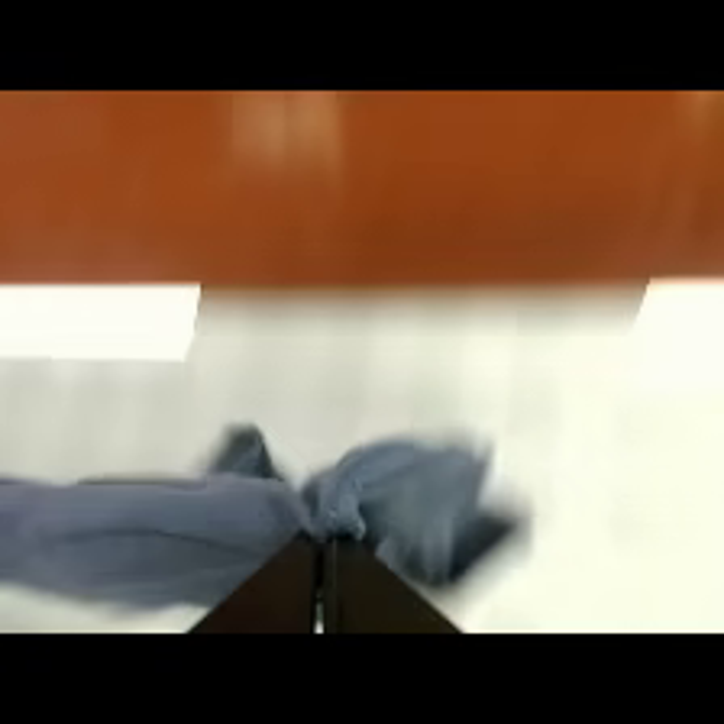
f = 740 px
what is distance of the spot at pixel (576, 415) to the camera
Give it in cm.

approximately 54.6 centimeters

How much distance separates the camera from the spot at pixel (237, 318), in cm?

approximately 66.5 centimeters

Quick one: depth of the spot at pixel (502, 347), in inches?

approximately 23.2 inches

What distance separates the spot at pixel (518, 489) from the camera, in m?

approximately 0.539 meters

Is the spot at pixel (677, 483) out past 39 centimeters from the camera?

yes

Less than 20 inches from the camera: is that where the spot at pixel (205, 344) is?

no

